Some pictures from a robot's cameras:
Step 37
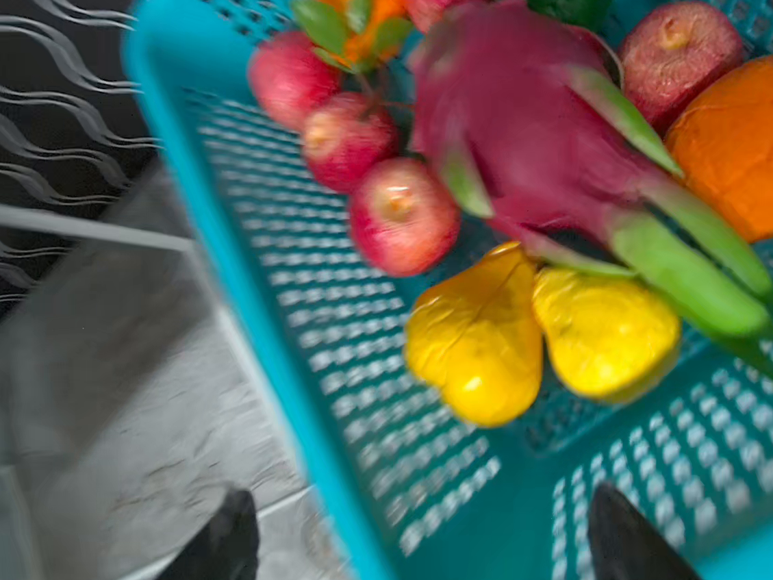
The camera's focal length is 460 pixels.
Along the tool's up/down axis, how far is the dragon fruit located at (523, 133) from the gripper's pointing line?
1.8 inches up.

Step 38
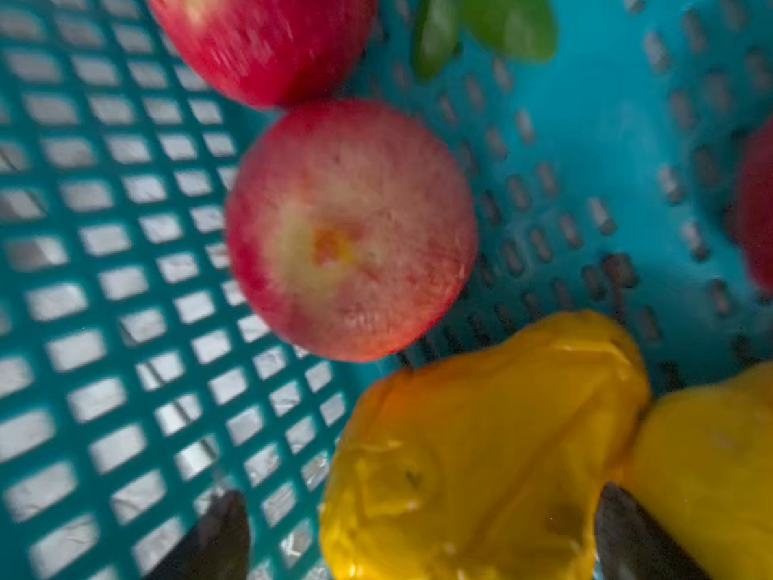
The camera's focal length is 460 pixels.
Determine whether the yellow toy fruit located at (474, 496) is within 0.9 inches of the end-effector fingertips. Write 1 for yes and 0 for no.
1

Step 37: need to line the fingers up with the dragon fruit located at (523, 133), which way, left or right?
Right.

